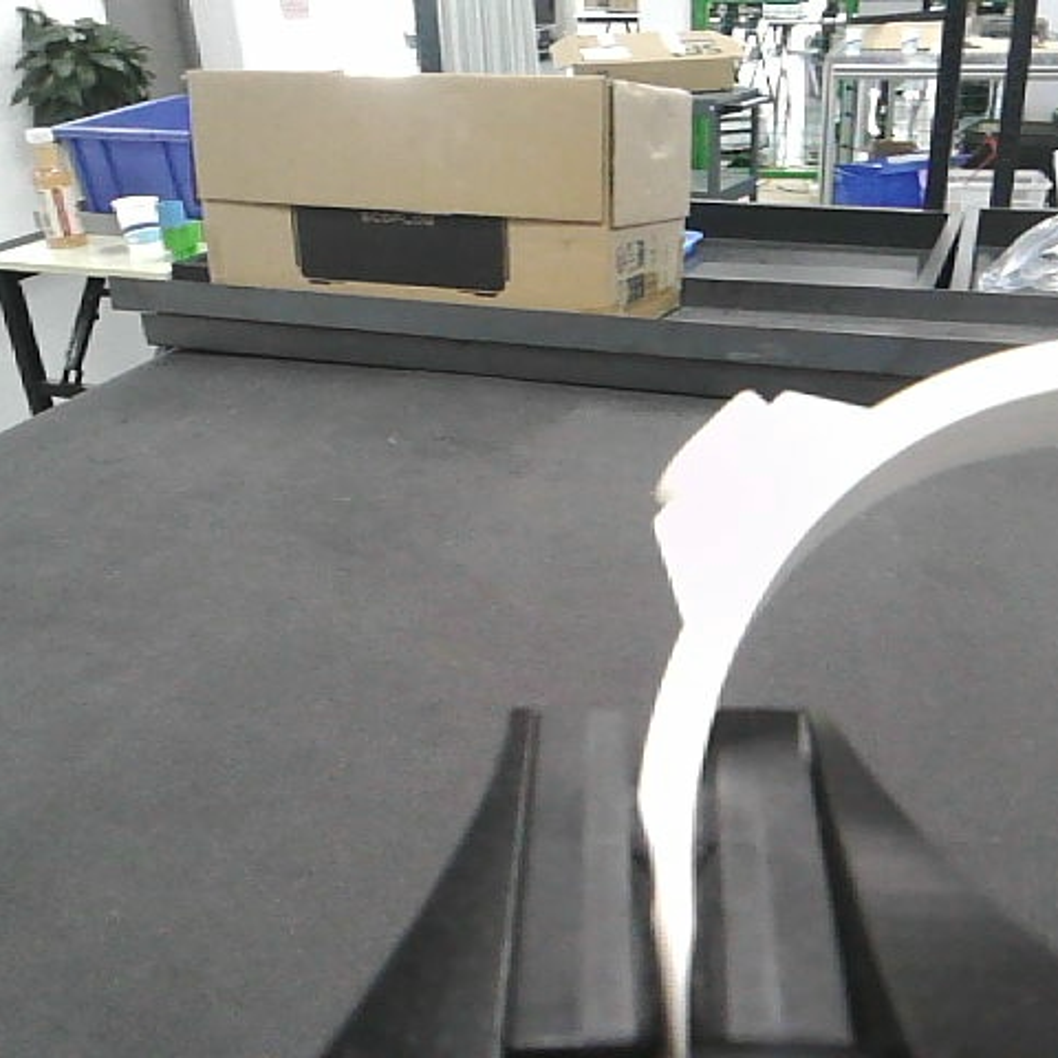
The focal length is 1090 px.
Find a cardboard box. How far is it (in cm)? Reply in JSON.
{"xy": [439, 190], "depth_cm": 108.7}
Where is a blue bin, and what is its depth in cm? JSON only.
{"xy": [124, 137], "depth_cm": 184.5}
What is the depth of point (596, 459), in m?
0.948
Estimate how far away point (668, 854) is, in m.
0.093
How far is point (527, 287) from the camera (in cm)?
110.2
